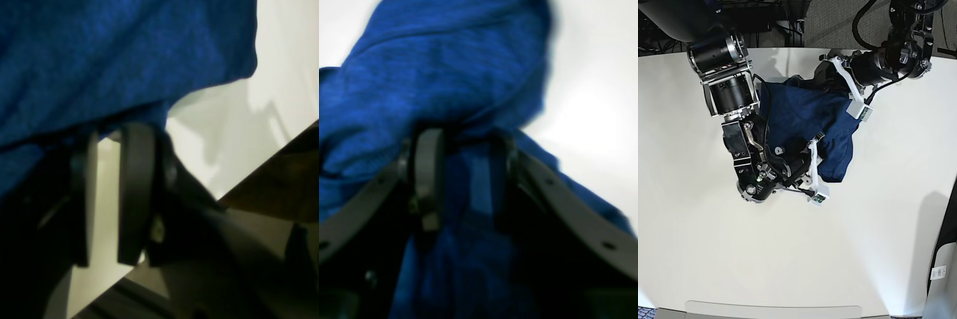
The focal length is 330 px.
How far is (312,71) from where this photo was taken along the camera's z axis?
0.883 ft

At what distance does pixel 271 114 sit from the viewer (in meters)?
0.238

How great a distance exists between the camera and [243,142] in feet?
0.715

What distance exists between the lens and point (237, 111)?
0.213 meters

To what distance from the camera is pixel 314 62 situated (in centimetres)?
27.0

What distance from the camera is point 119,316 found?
27.6 centimetres

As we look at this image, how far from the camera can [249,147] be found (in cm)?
22.2

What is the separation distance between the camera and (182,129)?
18.2 cm

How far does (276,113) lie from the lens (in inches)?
9.48
